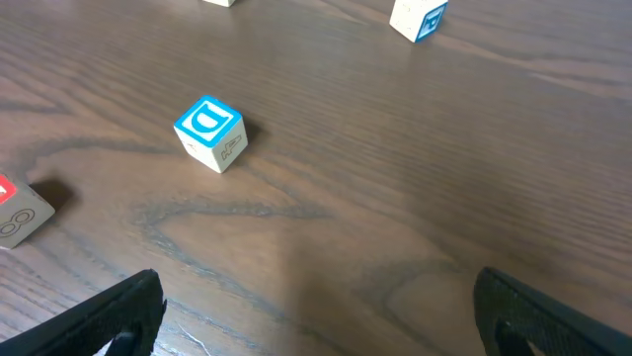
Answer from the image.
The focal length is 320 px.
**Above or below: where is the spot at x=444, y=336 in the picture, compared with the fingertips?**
Below

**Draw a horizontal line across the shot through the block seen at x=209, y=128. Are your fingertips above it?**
No

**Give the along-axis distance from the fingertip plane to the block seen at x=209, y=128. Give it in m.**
Approx. 0.109 m

